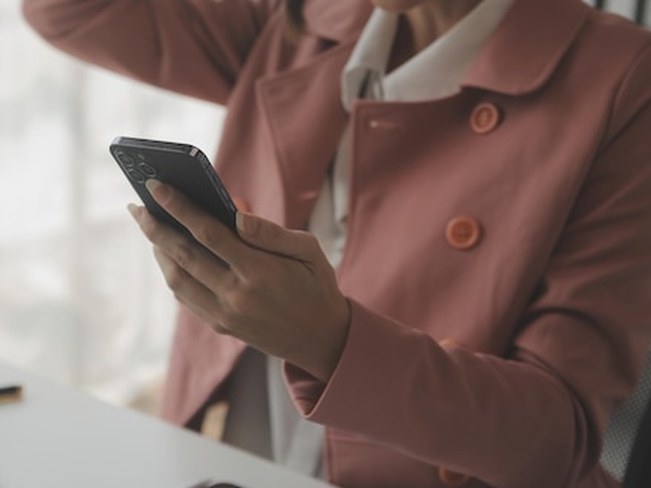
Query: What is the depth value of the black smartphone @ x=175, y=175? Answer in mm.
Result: The black smartphone @ x=175, y=175 sits about 1264mm away.
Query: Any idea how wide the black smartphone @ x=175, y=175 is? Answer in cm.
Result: About 6.1cm, judging by the image.
